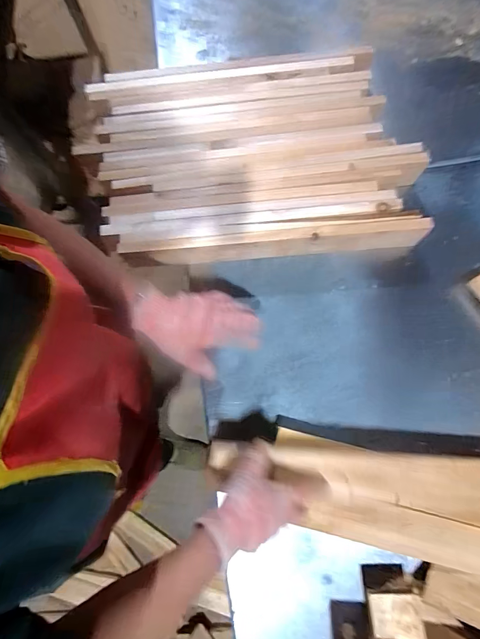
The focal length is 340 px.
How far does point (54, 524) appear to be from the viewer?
0.230 metres

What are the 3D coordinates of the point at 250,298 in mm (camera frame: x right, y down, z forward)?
(19, -38, 637)

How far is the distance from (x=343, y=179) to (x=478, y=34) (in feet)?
1.652

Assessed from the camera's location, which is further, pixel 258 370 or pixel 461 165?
pixel 461 165

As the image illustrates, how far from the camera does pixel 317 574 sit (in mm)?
547

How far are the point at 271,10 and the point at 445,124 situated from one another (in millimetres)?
475

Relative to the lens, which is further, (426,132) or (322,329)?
(426,132)

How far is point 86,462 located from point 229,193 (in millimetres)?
498

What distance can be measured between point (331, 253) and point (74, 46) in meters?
2.113

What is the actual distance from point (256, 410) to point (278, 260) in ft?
0.929

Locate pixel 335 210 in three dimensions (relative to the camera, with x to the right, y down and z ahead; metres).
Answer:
(0.163, -0.187, 0.598)

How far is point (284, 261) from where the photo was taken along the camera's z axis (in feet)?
2.137

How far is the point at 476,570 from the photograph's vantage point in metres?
0.505

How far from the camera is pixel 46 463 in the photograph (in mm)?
226

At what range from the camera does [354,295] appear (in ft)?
2.079

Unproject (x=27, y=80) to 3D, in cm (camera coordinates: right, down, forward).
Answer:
(-79.9, -89.6, 128.2)

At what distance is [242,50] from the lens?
781mm

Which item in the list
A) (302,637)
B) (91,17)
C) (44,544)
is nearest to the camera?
(44,544)

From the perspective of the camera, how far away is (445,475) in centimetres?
50.0

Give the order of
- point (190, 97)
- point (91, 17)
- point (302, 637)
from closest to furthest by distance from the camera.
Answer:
point (302, 637), point (190, 97), point (91, 17)

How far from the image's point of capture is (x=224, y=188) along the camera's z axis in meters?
0.615

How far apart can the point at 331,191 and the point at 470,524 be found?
1.877 feet

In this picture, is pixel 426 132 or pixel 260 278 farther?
pixel 426 132
